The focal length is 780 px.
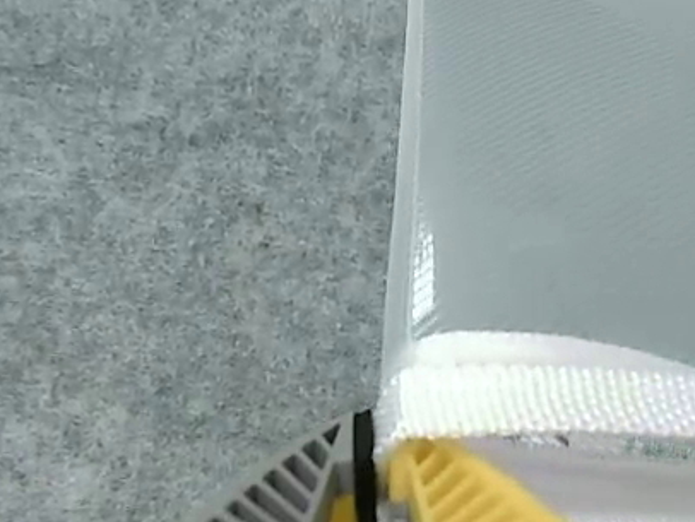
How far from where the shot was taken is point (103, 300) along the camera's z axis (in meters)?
0.239

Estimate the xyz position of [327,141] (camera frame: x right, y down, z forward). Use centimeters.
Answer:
(-0.6, -3.7, 24.6)

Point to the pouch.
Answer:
(649, 166)

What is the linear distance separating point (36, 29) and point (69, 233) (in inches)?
2.44

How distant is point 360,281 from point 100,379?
0.082m

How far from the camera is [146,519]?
231 millimetres

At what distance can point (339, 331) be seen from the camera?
9.43 inches

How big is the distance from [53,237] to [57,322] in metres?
0.025

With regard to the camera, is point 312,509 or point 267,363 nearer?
point 312,509

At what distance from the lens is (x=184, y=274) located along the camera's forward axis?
0.789 feet

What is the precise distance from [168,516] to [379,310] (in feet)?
0.286

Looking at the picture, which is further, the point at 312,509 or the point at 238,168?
the point at 238,168

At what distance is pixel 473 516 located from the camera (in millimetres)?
85

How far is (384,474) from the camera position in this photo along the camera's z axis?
10.1 centimetres

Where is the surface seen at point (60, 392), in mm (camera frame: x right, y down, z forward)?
(-84, 39, 236)

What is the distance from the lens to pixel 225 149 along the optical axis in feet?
0.804

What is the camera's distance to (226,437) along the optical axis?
235 millimetres
